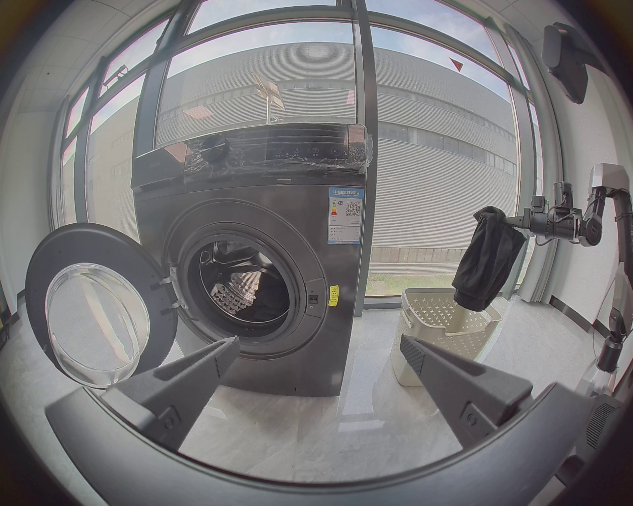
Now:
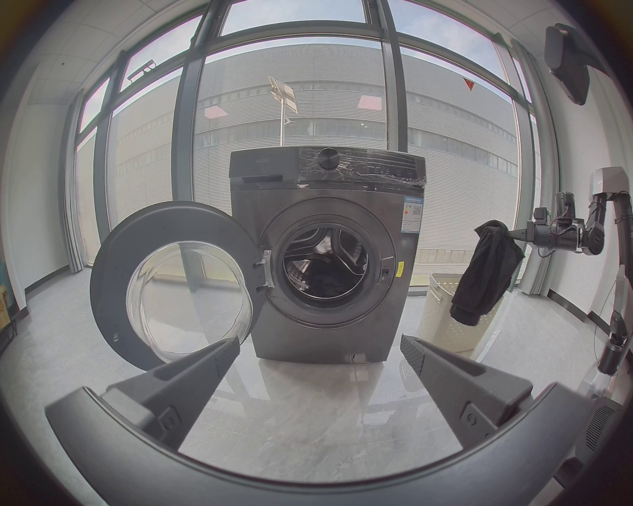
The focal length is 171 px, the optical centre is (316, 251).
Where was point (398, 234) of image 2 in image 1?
[324, 246]
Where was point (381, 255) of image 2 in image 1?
[305, 276]
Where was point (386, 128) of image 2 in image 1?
[355, 118]
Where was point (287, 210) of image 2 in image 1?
[181, 220]
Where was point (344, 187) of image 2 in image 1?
[237, 184]
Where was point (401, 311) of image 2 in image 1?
[346, 346]
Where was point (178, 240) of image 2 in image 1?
[73, 263]
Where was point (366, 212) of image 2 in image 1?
[271, 216]
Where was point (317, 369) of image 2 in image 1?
[257, 397]
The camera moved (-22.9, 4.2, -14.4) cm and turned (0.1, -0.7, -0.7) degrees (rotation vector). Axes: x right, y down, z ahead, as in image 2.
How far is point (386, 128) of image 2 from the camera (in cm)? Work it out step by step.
Match in image 1: (355, 118)
Lens distortion: too large to triangulate
Estimated depth ≈ 96.0 cm
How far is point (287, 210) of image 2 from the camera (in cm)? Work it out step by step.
Match in image 1: (181, 220)
Lens distortion: too large to triangulate
Estimated depth ≈ 48.4 cm
